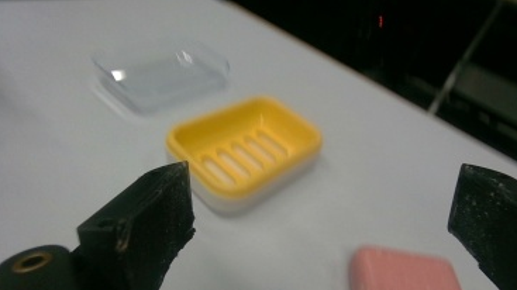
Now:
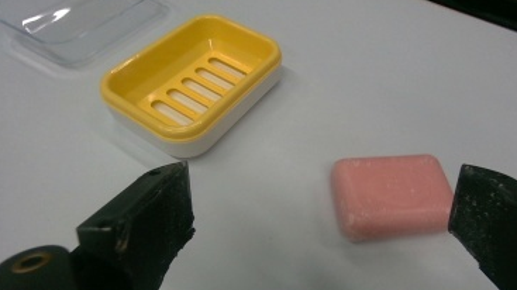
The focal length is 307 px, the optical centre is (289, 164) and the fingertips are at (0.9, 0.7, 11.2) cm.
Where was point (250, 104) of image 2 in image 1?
[287, 179]
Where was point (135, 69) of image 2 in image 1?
[197, 126]
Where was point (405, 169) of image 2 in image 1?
[422, 268]
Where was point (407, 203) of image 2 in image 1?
out of view
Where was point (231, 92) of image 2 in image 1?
[272, 164]
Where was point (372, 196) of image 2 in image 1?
[391, 286]
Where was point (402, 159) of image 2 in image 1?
[420, 258]
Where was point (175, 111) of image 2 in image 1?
[221, 170]
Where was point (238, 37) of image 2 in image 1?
[288, 120]
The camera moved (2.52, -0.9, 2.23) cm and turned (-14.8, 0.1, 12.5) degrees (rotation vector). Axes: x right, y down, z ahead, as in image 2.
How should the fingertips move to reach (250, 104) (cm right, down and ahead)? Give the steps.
Same point in image 1: (287, 179)
Lens distortion: small
Corrected for the turn = (287, 179) rotated by (14.8, -0.1, -12.5) degrees = (281, 100)
Parallax in x = 281 − 250 = 31 px
Pixels from centre = 281 − 289 = -8 px
Depth = (focal length × move right − pixels from centre × move ahead) / parallax = (307 × 2.52 − (-8) × 2.23) / 31 = (773.64 − (-17.84)) / 31 = 791.48 / 31 = 25.5 cm
Right of the camera = (x − centre x) × depth / focal length = (250 − 289) × 25.5 / 307 = -3.2 cm
Down from the camera = (y − centre y) × depth / focal length = (104 − 164) × 25.5 / 307 = -5.0 cm
Offset = (right, down, depth) − fingertips = (-3.2, -5.0, 25.5) − (0.9, 0.7, 11.2) = (-4.1, -5.7, 14.3) cm
Is that point where the fingertips would close? no
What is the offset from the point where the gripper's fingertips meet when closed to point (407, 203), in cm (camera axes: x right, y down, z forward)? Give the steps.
Same point in image 1: out of view, so can't triangulate
Estimated depth ≈ 19.2 cm
Right of the camera = (x − centre x) × depth / focal length = (407 − 289) × 19.2 / 307 = 7.4 cm
Down from the camera = (y − centre y) × depth / focal length = (203 − 164) × 19.2 / 307 = 2.4 cm
Offset = (right, down, depth) − fingertips = (7.4, 2.4, 19.2) − (0.9, 0.7, 11.2) = (6.5, 1.7, 8.0) cm
Is that point where the fingertips would close? no
